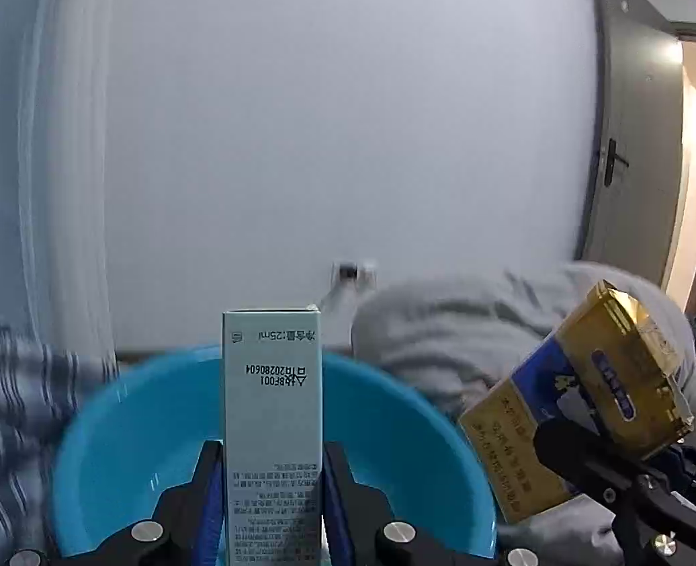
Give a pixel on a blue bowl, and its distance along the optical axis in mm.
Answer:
[427,457], 367 mm

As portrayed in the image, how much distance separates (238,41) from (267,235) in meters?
0.657

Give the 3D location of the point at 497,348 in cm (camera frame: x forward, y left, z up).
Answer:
(42.0, -16.2, -6.4)

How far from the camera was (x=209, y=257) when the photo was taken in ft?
4.267

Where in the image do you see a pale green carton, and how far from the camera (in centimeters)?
(271, 443), 10.1 centimeters

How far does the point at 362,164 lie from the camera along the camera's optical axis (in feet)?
4.508

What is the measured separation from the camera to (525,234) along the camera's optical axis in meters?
1.710

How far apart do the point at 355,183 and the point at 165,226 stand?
25.22 inches

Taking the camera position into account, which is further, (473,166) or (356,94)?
(473,166)

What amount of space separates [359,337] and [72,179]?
56.2 cm

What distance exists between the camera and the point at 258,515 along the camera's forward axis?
96 mm

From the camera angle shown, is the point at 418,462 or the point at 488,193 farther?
the point at 488,193

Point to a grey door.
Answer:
(621, 140)

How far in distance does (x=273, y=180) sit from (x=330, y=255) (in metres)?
0.328

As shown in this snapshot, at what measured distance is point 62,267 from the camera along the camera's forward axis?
0.623m

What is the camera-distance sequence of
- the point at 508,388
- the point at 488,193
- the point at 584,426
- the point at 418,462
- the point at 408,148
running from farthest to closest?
the point at 488,193 → the point at 408,148 → the point at 418,462 → the point at 508,388 → the point at 584,426

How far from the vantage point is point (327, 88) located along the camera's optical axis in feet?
4.097

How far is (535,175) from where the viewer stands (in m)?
1.629

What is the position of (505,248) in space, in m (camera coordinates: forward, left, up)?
(1.692, -0.681, 0.164)

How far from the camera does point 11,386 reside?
0.858ft
